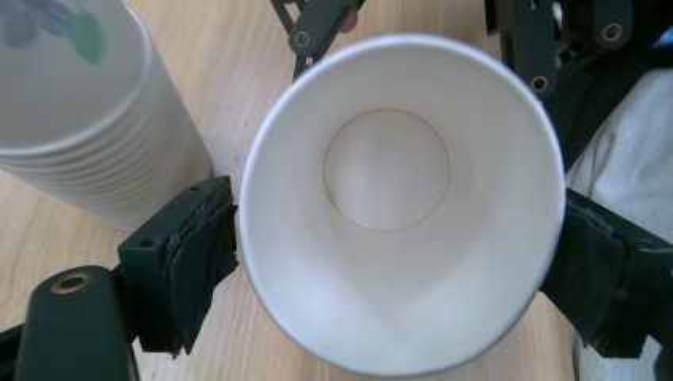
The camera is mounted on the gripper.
Prompt: Which is nearer in depth, the surface at (240, 73) or the surface at (648, 327)?
Response: The surface at (648, 327)

Prompt: Which is nearer in depth, the surface at (656, 132) or the surface at (572, 210)?
Response: The surface at (572, 210)

Prompt: Which is nearer in depth, the surface at (569, 183) or the surface at (24, 150)?
Response: The surface at (24, 150)

